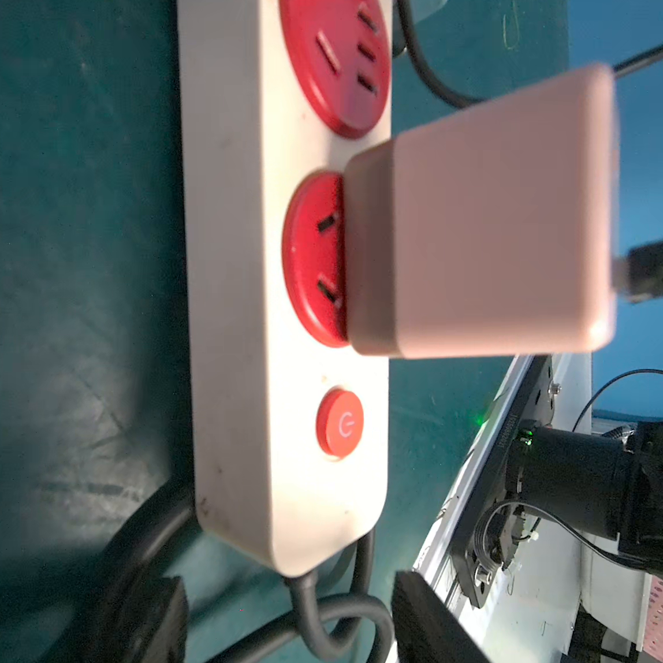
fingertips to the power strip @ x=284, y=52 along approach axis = 2.7cm
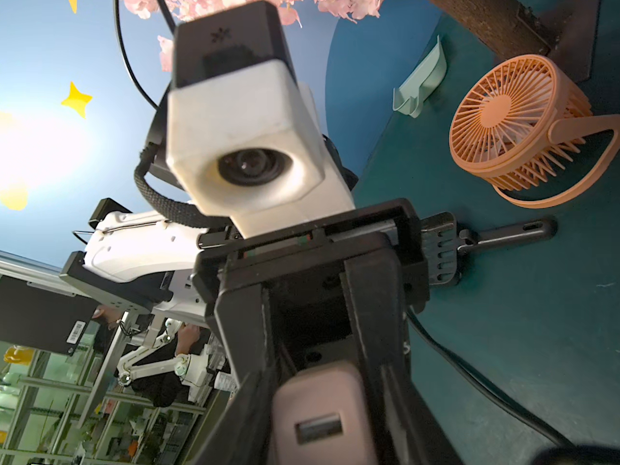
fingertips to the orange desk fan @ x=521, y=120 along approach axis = 27.1cm
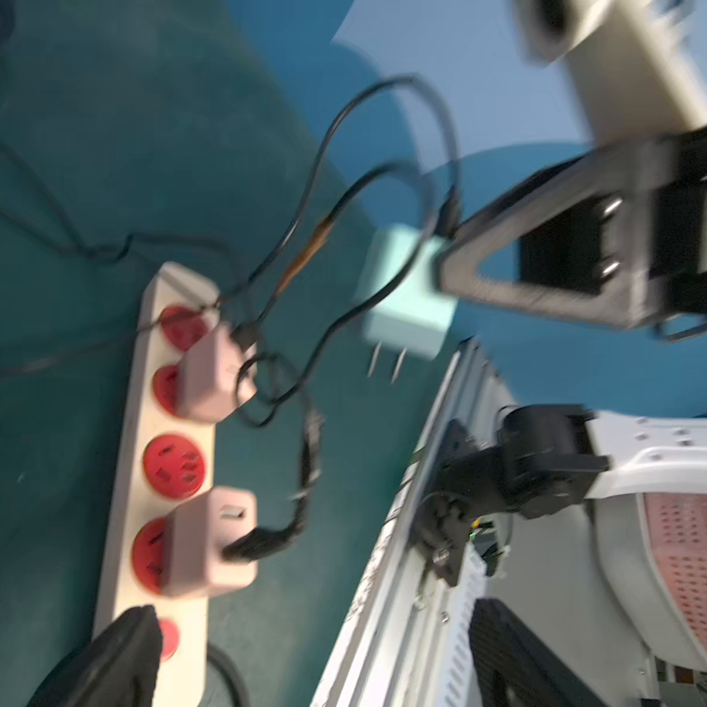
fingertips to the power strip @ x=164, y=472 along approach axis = 10.6cm
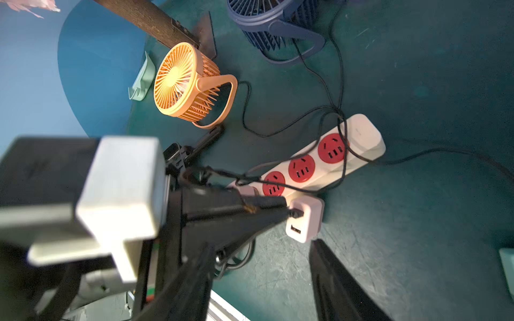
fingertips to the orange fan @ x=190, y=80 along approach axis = 26.6cm
